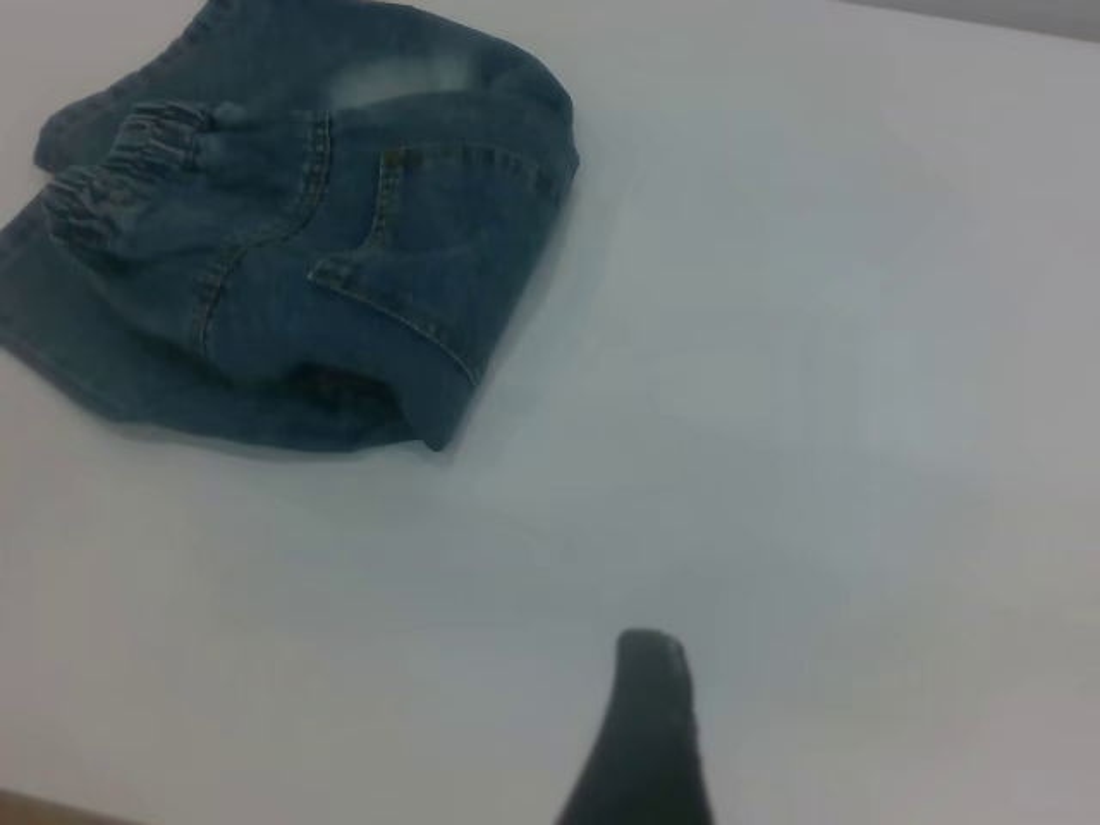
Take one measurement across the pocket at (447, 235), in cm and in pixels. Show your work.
True span ≈ 8.9 cm
Endpoints: (376, 194), (525, 281)
Span in the image = √((525 − 376)² + (281 − 194)²) = 173 px
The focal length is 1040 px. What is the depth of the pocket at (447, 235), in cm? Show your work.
Depth = focal length × true span / span in the image = 1040 × 8.9 / 173 = 53.5 cm
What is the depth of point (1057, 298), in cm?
53.4
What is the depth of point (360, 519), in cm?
46.3
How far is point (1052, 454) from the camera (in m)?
0.483
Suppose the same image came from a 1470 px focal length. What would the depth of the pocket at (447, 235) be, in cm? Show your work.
Depth = focal length × true span / span in the image = 1470 × 8.9 / 173 = 75.6 cm
